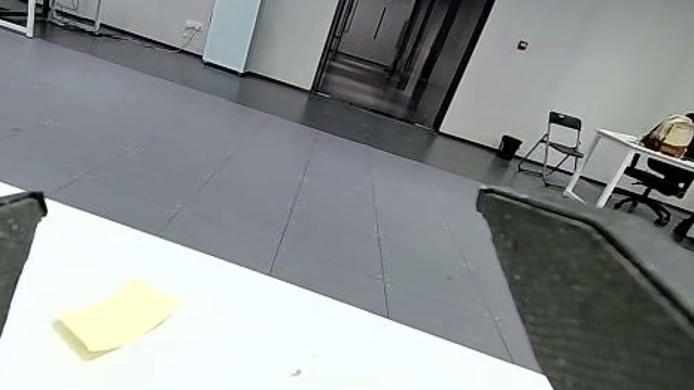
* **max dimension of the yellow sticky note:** 8.5 cm.
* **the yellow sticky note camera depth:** 37.1 cm.
